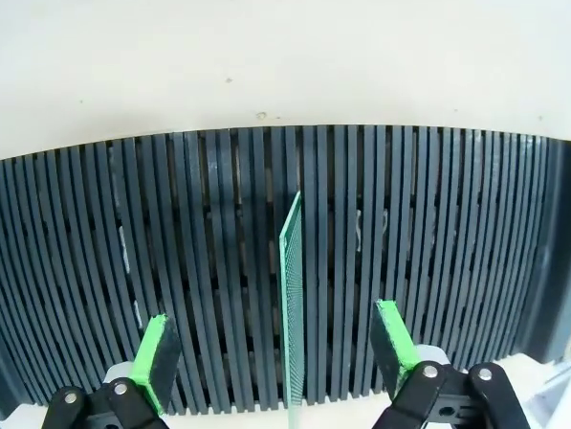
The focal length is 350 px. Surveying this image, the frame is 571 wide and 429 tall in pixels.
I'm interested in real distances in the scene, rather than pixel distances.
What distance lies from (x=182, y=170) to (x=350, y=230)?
0.091 m

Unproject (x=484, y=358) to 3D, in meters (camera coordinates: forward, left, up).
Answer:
(0.223, -0.155, -0.112)

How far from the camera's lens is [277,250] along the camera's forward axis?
0.180 metres

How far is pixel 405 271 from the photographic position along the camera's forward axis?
0.643 feet

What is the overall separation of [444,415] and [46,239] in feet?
0.671

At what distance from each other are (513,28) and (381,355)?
0.235 m

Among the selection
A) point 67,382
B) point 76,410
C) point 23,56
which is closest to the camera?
point 76,410

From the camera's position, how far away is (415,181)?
182 mm

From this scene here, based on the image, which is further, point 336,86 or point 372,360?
point 372,360

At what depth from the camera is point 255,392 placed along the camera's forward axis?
20.8 centimetres

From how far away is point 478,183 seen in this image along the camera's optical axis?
187 mm

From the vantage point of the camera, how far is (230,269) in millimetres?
179

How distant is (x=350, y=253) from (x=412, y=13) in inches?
5.88

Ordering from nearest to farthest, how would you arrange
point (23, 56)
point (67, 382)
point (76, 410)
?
point (76, 410), point (23, 56), point (67, 382)

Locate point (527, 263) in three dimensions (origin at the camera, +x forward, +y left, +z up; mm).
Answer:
(206, -175, -34)

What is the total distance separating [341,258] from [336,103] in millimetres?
85

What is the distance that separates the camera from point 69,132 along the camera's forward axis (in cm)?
16.9

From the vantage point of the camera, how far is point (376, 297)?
0.194 metres

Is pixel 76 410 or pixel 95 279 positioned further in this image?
pixel 95 279

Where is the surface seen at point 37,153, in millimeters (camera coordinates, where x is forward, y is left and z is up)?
(150, 132, 33)

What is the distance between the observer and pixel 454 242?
19.4 centimetres

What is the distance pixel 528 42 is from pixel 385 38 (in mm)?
123

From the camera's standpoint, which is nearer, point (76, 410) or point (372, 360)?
point (76, 410)
